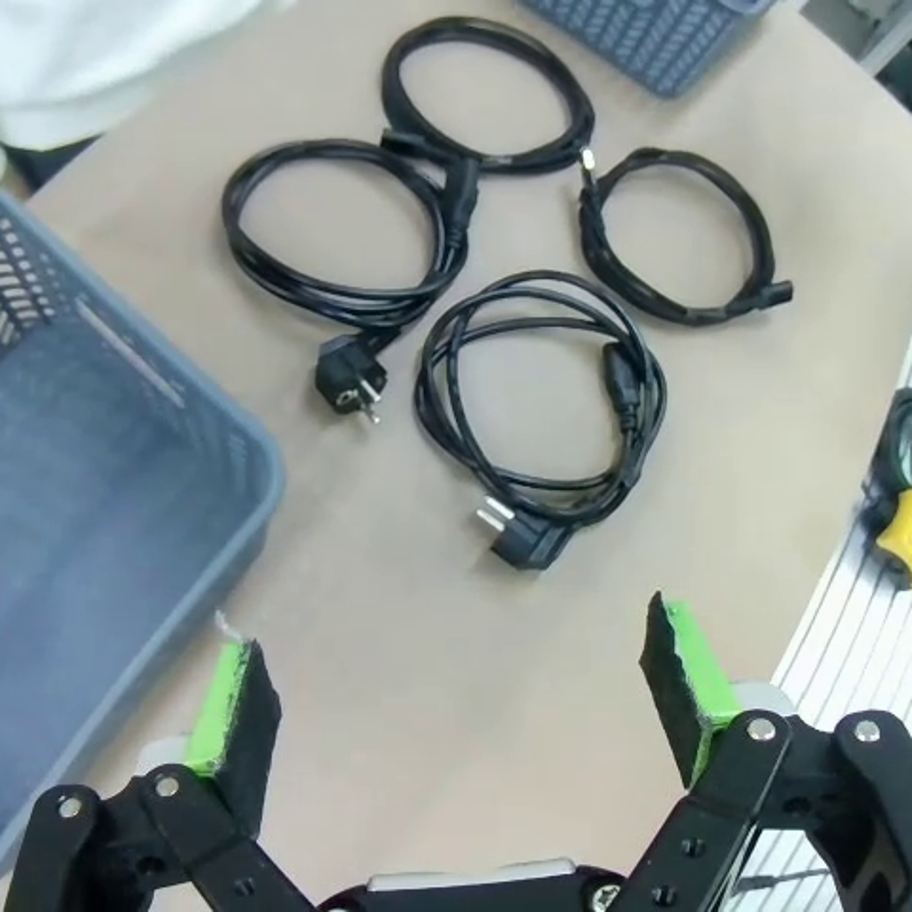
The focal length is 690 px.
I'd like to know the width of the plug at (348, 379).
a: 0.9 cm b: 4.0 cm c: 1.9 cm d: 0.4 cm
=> b
